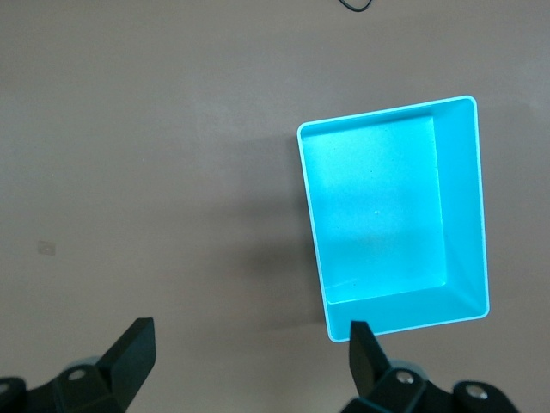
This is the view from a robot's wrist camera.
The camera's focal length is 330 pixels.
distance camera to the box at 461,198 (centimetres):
49.8
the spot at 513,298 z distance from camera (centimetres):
59.0
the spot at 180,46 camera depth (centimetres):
51.5
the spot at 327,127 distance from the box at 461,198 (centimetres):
22.7
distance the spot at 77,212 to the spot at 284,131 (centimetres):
37.0
